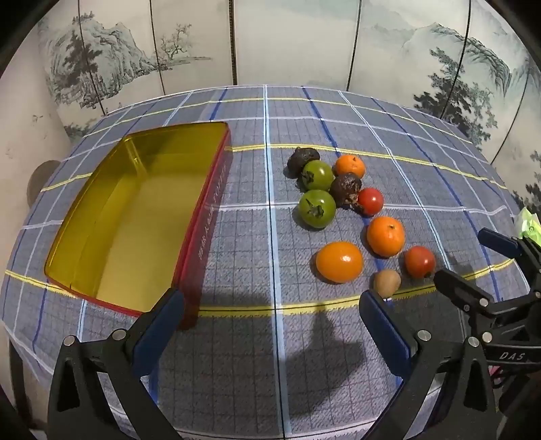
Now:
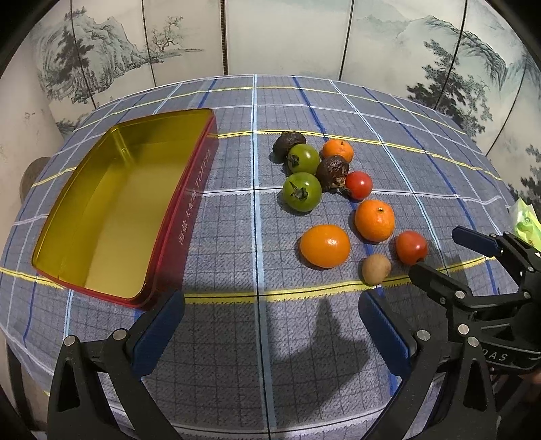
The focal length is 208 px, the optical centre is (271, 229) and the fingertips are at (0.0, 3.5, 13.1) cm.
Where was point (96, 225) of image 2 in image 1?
[109, 234]
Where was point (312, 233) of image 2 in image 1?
[327, 249]
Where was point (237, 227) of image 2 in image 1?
[254, 242]
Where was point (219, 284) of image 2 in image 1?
[237, 297]
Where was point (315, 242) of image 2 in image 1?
[329, 258]
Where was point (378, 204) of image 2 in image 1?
[389, 221]
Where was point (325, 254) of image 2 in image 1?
[339, 270]
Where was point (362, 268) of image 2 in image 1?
[374, 283]
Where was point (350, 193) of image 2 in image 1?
[362, 209]
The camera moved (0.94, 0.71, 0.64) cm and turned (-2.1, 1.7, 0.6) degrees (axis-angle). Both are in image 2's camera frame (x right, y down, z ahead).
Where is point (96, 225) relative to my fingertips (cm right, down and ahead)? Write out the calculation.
Match in image 1: (109, 234)
Lens distortion: too large to triangulate
Depth ≈ 18.2 cm
Right of the camera ≈ -20.6 cm
Down from the camera ≈ -0.4 cm
Offset = (right, down, depth) − fingertips = (-20.6, -0.4, 18.2) − (0.0, 3.5, 13.1) = (-20.6, -3.9, 5.1) cm
Would closing now pinch that exact spot? no
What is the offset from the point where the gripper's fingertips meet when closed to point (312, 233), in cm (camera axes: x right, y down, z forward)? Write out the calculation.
Match in image 1: (327, 249)
Lens distortion: small
Without the rotation = (327, 249) rotated by (2.1, -1.7, -0.6) degrees = (320, 241)
Disparity in x = 320 − 312 = 8 px, too small to triangulate
Depth ≈ 15.6 cm
Right of the camera = (x − centre x) × depth ÷ focal length = (312 − 271) × 15.6 ÷ 208 = 3.1 cm
Down from the camera = (y − centre y) × depth ÷ focal length = (233 − 229) × 15.6 ÷ 208 = 0.3 cm
Offset = (right, down, depth) − fingertips = (3.1, 0.3, 15.6) − (0.0, 3.5, 13.1) = (3.1, -3.2, 2.5) cm
Would closing now pinch that exact spot? no
